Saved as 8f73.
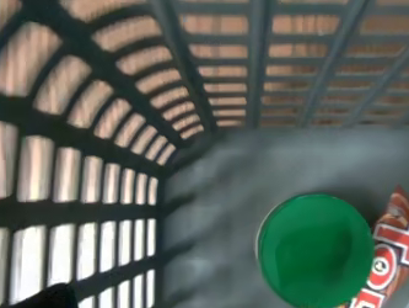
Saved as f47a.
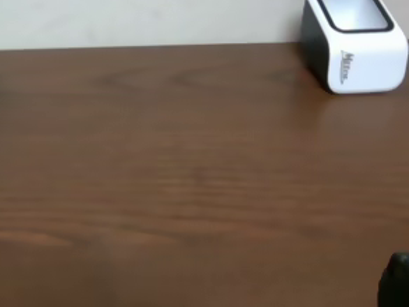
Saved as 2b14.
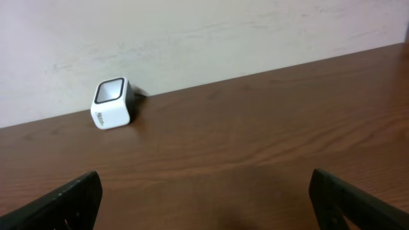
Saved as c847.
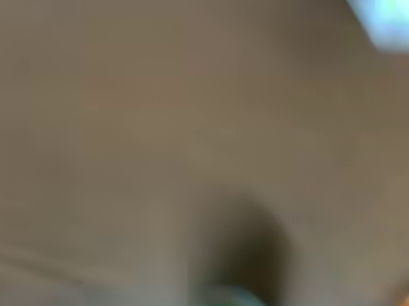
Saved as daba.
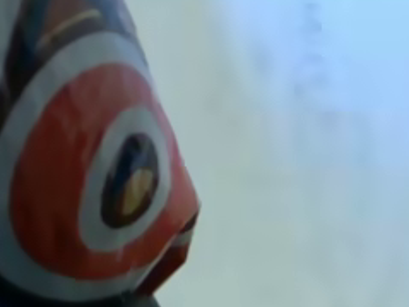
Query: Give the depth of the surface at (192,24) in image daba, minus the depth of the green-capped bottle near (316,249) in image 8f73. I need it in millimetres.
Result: -37 mm
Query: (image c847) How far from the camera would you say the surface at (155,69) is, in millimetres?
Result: 399 mm
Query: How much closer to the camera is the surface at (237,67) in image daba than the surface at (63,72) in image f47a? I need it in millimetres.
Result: 345 mm
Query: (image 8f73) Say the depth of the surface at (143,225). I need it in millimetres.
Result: 268 mm
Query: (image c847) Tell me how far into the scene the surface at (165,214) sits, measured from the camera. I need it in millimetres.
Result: 385 mm
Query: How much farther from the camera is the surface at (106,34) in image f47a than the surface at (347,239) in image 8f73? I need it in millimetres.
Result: 372 mm
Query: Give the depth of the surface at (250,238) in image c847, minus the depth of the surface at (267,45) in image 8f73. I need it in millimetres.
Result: 206 mm
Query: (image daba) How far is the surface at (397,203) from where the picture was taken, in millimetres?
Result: 215 mm
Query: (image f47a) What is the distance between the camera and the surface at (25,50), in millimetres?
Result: 574 mm
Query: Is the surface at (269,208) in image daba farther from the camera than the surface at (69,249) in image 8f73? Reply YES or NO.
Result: YES
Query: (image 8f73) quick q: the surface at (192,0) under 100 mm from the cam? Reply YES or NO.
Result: NO
